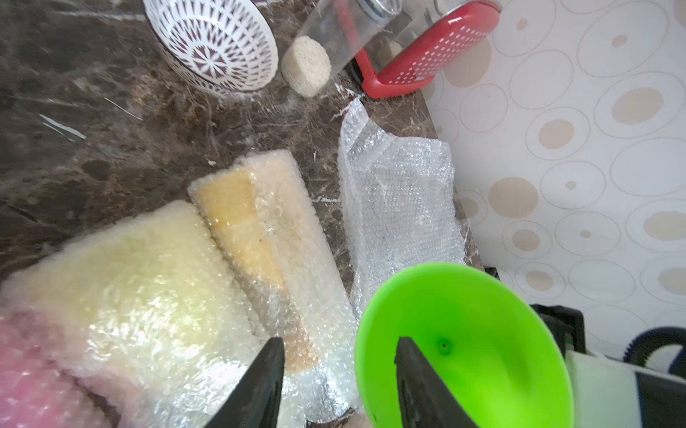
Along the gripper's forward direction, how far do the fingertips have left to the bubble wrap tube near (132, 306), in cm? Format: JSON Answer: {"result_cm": 2.9}
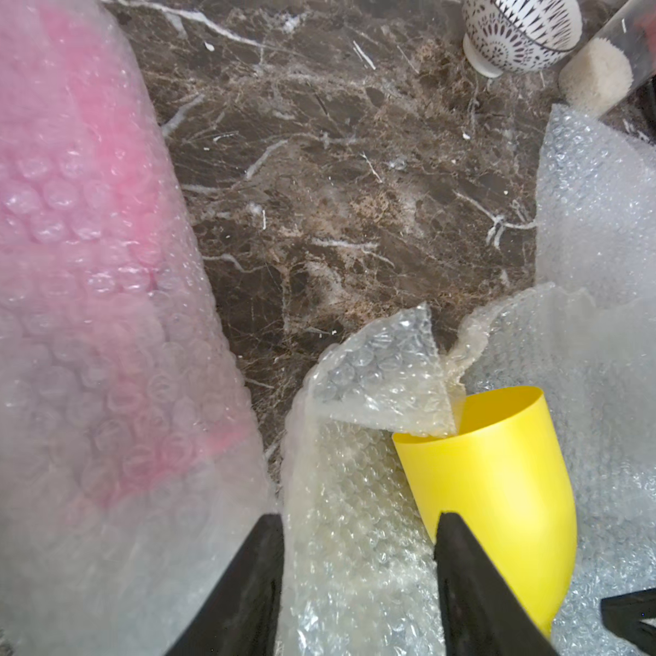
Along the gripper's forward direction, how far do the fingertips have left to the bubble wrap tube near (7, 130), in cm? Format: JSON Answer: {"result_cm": 6.3}
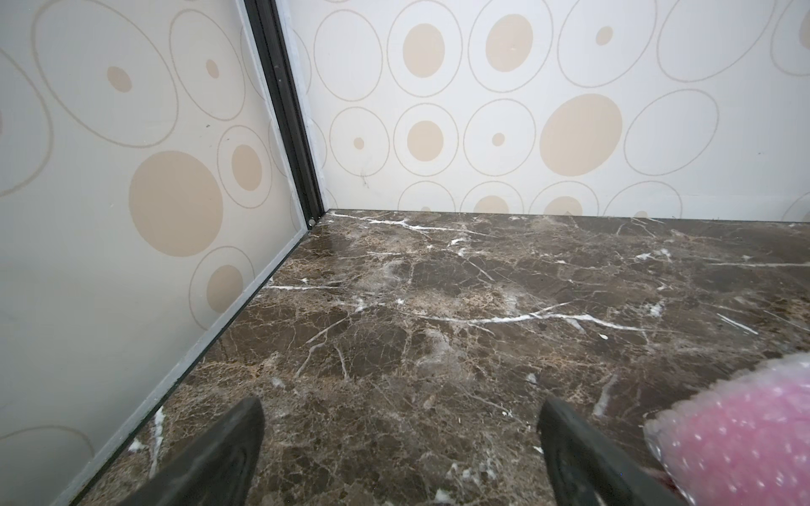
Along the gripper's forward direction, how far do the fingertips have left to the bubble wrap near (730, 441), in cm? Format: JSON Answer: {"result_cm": 1.1}
